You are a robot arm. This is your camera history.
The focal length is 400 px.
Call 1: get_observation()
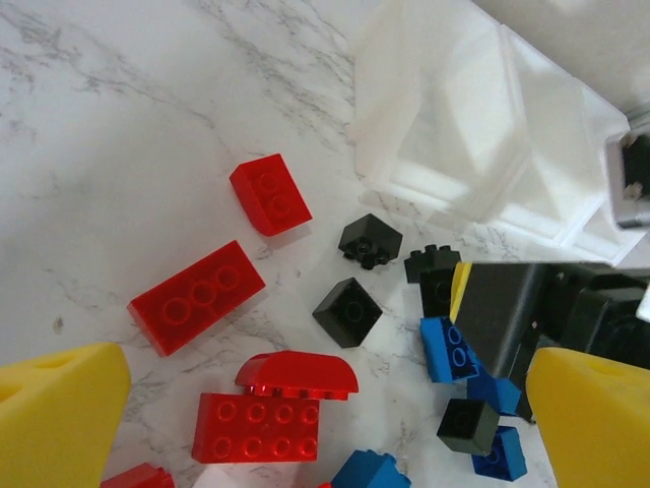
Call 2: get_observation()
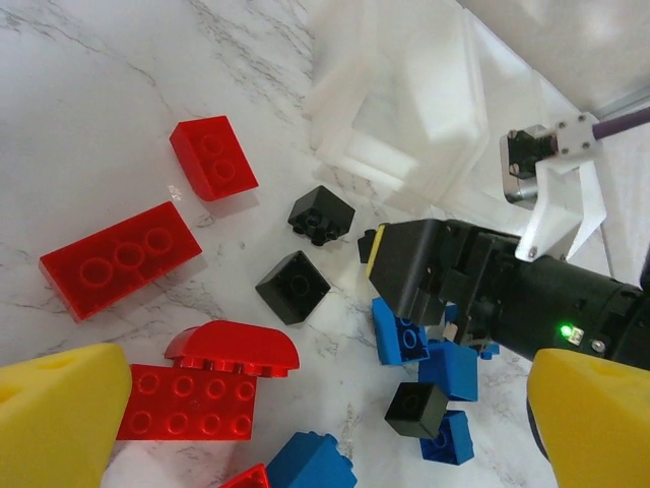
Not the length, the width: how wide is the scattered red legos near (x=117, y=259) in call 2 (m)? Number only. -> 0.031
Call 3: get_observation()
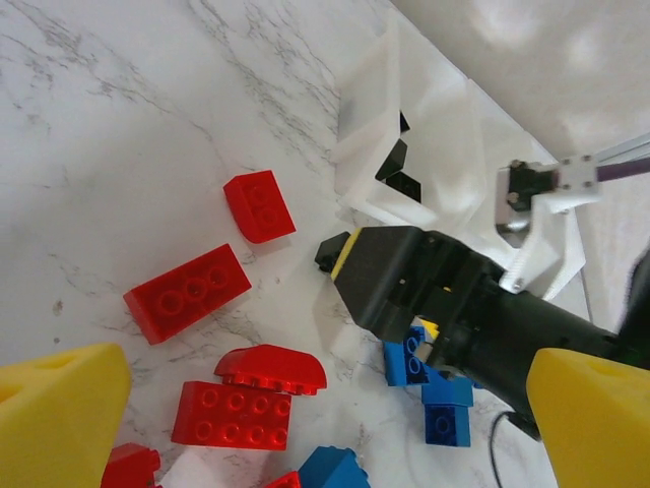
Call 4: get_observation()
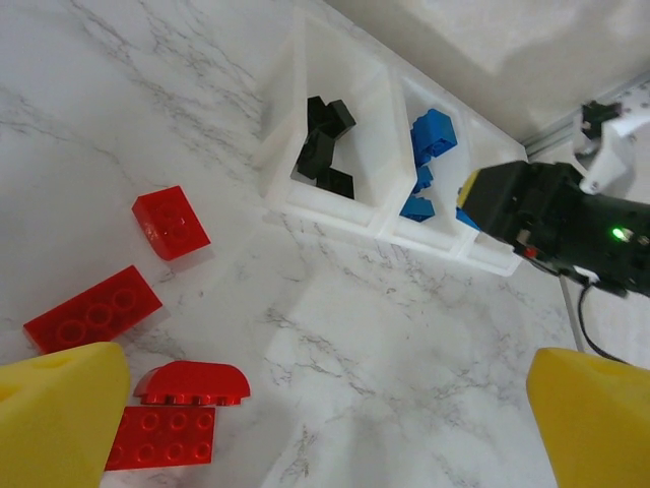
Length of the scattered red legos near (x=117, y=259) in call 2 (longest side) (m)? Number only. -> 0.064
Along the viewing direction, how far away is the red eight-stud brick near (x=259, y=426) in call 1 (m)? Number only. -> 0.202
